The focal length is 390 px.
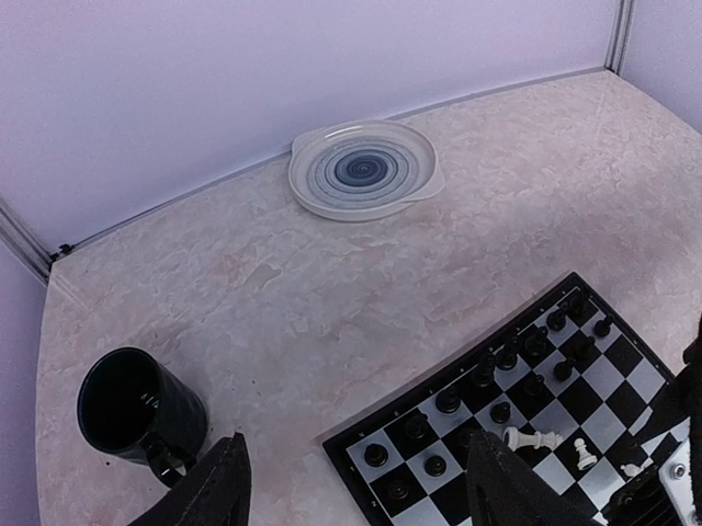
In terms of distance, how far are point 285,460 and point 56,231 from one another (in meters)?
0.514

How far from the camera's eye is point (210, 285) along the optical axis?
1.350 feet

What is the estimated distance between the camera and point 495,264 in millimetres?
376

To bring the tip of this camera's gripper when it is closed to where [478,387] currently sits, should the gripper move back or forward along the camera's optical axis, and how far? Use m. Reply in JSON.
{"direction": "forward", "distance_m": 0.191}

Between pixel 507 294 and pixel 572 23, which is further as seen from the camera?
pixel 572 23

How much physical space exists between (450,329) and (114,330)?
0.370 m

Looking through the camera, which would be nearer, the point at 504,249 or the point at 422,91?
the point at 504,249

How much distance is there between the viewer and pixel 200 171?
53.8 cm

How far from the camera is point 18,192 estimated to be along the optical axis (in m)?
0.417

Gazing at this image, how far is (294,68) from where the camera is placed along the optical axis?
1.574 ft

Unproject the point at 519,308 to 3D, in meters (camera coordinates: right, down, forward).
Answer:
(0.157, 0.042, 0.341)

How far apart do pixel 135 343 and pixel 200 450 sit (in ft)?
0.501

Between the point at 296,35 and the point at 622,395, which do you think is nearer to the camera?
the point at 622,395

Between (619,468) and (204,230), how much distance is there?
0.507 meters

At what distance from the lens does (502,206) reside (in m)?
0.423

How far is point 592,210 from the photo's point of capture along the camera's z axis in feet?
1.316

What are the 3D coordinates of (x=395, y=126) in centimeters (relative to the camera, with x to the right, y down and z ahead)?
(5.9, -19.0, 51.3)

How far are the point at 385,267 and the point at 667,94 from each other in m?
0.747

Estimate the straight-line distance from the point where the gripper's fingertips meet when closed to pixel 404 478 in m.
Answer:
0.194

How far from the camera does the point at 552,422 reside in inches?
10.10

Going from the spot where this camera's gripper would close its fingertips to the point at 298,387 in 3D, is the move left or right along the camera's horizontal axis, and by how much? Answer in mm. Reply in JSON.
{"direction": "left", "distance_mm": 48}

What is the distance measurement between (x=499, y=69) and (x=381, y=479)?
2.153 ft

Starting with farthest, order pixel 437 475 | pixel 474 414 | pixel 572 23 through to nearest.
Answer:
pixel 572 23
pixel 474 414
pixel 437 475

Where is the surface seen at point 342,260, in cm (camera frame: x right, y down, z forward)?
(-1.0, -0.3, 40.7)

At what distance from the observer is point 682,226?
0.367 meters

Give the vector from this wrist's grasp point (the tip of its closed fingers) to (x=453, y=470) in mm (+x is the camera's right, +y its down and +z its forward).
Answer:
(73, 101, 156)

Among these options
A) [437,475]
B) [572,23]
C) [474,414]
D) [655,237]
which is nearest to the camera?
[437,475]
